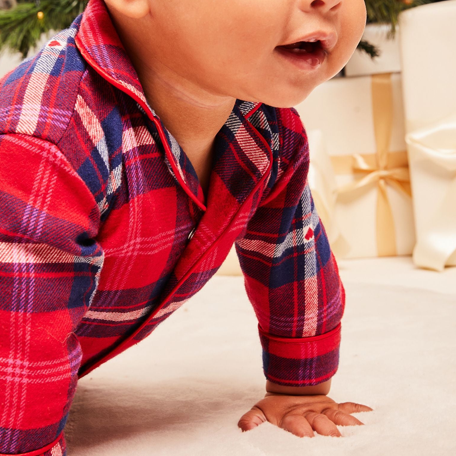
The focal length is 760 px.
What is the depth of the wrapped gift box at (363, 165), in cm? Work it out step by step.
Opposite edges: (347, 77), (364, 257)
Real span: about 29.9 cm
Span in pixels = sqrt((364 - 347)^2 + (257 - 77)^2) = 181 px
Depth = focal length * real span / span in pixels = 760 * 29.9 / 181 = 125.5 cm
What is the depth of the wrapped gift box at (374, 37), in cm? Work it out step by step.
Opposite edges: (345, 66), (401, 66)
Real span: about 9.7 cm
Span in pixels = 401 - 345 = 56 px
Depth = focal length * real span / span in pixels = 760 * 9.7 / 56 = 131.6 cm
